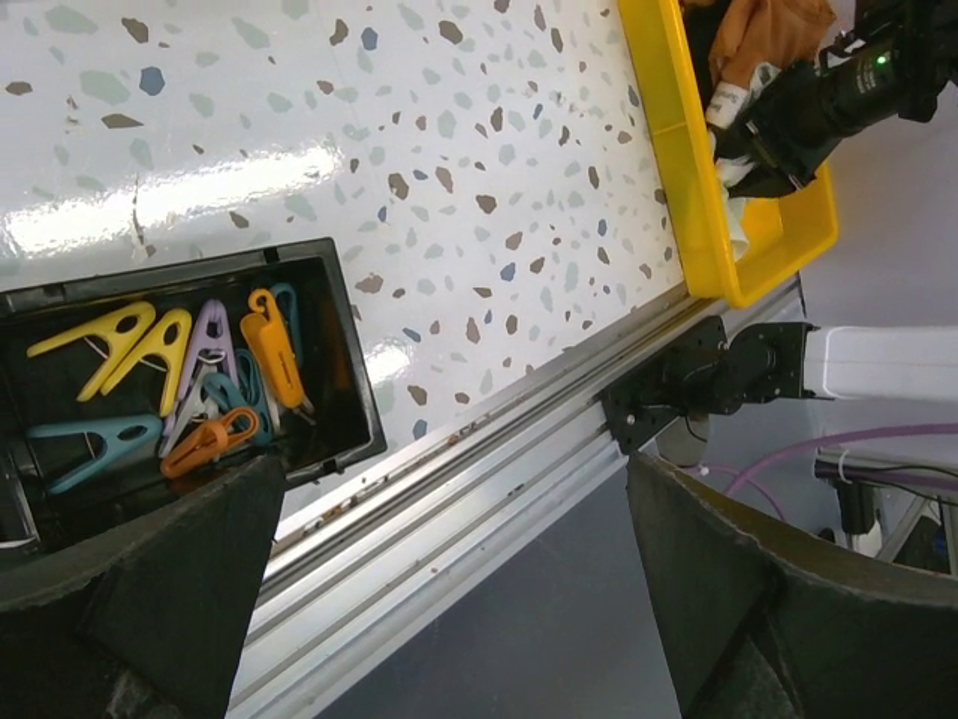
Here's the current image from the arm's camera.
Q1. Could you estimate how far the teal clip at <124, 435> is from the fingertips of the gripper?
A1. Something like 9.4in.

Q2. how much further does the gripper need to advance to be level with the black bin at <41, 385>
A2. 4.1in forward.

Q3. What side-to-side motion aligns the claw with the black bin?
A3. Roughly 8.4in left.

